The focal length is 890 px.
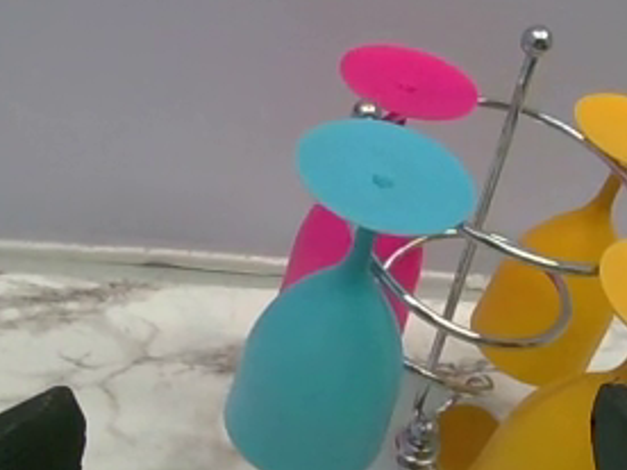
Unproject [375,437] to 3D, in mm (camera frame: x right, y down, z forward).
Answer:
(31, 100, 434)

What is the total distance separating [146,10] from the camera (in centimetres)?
59.0

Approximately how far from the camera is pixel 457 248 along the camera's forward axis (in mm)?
741

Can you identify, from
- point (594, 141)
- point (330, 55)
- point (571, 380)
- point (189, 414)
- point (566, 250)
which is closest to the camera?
point (571, 380)

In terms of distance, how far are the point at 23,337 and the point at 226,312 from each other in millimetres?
140

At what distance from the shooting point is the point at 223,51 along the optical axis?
61.1 centimetres

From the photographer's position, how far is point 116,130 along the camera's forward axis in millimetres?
642

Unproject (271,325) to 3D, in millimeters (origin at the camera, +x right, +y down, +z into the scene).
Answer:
(-19, 43, 414)

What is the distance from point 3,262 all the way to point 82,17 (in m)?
0.19

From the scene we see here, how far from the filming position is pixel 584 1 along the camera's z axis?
60.9 cm

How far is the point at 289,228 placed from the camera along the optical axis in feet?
2.33

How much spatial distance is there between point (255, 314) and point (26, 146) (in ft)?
0.66

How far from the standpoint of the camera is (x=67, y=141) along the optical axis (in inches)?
25.36

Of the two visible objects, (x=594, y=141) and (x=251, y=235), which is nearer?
(x=594, y=141)

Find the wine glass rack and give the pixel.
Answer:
(494,194)

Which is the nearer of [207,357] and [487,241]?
[487,241]

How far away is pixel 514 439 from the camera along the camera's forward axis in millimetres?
428

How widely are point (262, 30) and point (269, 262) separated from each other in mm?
193
